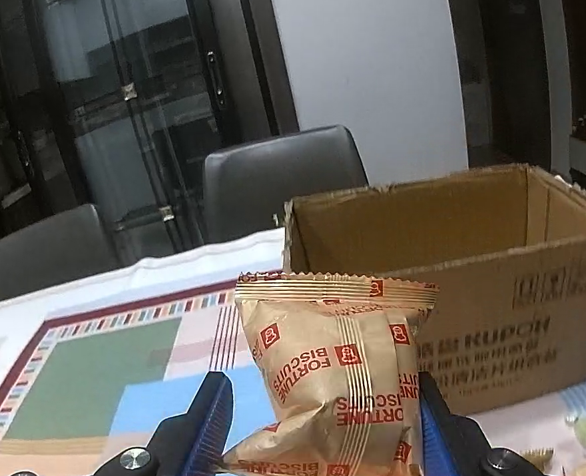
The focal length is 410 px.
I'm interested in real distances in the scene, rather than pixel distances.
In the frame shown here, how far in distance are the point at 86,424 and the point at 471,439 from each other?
0.418 meters

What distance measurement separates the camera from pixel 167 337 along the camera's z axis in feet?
1.595

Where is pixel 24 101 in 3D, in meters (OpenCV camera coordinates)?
(-1.135, -0.601, 1.394)

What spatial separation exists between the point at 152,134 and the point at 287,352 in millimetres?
1533

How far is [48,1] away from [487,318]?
1.775m

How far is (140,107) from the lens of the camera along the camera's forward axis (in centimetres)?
142.1

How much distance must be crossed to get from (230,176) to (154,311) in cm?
47.1

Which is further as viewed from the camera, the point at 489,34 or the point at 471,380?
the point at 489,34

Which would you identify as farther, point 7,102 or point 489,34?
point 489,34

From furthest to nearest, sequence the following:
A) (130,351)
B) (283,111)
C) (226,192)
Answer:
1. (283,111)
2. (226,192)
3. (130,351)

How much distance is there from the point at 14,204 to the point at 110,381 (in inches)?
73.79

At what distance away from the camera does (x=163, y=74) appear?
4.513 feet

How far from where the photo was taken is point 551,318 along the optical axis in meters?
0.234

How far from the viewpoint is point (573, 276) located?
0.718 feet

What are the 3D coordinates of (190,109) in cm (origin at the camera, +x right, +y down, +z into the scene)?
(-38.2, -47.9, 143.7)

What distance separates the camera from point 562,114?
2139 mm

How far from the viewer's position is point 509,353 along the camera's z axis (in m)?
0.247

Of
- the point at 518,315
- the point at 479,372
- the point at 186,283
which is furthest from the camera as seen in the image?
the point at 186,283

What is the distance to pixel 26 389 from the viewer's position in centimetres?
44.2

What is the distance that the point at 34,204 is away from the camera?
6.264ft

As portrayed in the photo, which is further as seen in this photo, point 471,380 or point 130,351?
point 130,351

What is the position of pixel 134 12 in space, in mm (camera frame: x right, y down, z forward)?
(-591, -840, 1272)

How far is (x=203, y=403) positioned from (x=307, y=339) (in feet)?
0.101
